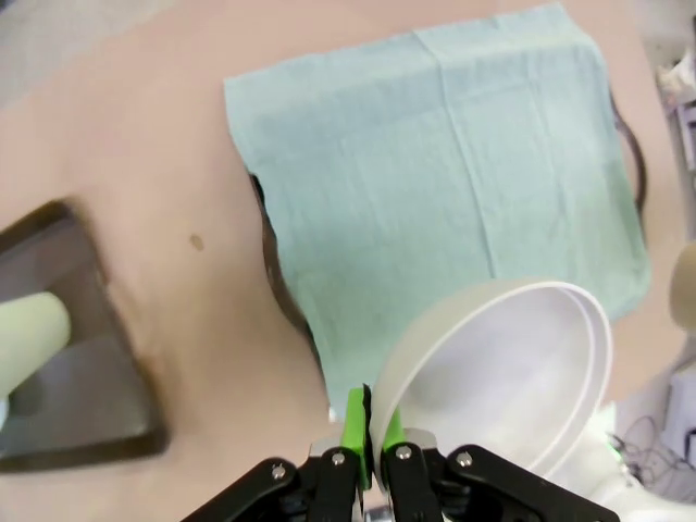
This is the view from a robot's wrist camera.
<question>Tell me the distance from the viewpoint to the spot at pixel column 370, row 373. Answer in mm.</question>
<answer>364 mm.</answer>
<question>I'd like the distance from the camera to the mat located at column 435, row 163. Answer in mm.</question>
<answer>325 mm.</answer>
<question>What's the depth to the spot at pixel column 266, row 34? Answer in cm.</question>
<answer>32.3 cm.</answer>
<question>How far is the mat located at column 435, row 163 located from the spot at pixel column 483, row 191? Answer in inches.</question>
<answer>2.0 in.</answer>
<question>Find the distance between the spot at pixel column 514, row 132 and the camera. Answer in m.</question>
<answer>0.319 m.</answer>
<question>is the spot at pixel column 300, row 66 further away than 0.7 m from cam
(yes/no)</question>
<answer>No.</answer>
